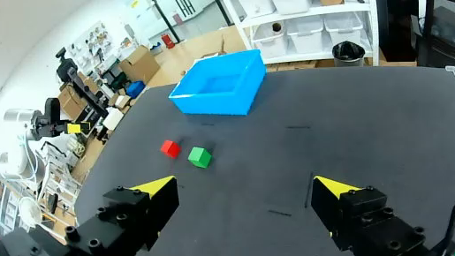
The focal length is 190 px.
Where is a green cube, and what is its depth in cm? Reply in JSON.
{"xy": [200, 156], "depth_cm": 34.6}
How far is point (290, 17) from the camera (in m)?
1.23
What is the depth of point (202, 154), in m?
0.35
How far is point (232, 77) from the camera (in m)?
0.55
